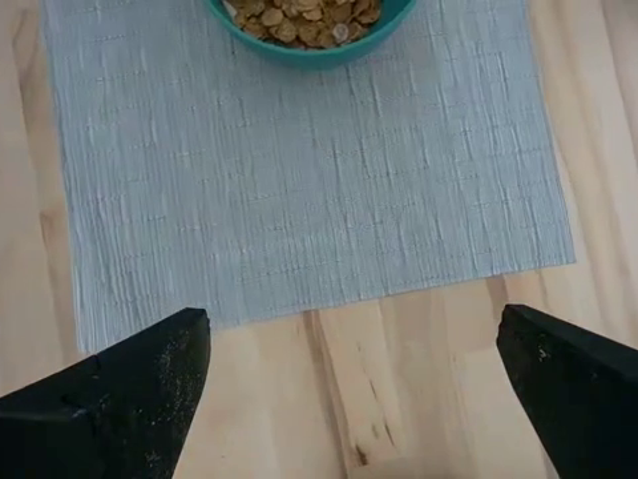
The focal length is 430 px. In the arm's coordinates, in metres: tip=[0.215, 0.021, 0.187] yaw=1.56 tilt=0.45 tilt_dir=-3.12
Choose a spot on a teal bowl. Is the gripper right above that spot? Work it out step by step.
Teal bowl: pixel (301, 59)
Going straight down, the gripper lands at: (339, 292)
Offset right in the image ≈ -0.025 m
Offset up in the image ≈ 0.153 m
Image right, in the arm's axes = (cos(yaw), sin(yaw)) = (cos(1.56), sin(1.56)) = (0.011, 1.000)
Image up, in the arm's axes = (-sin(yaw), cos(yaw)) = (-1.000, 0.011)
Move = offset right * image right + offset up * image up = -0.025 * (0.011, 1.000) + 0.153 * (-1.000, 0.011) = (-0.153, -0.023) m
Goal = tip + move = (0.215, 0.021) + (-0.153, -0.023) = (0.062, -0.002) m
Length of the move = sqrt((-0.153)^2 + (-0.023)^2) = 0.155 m
Lined up (within 0.02 m)? 0.155 >= 0.02, so no
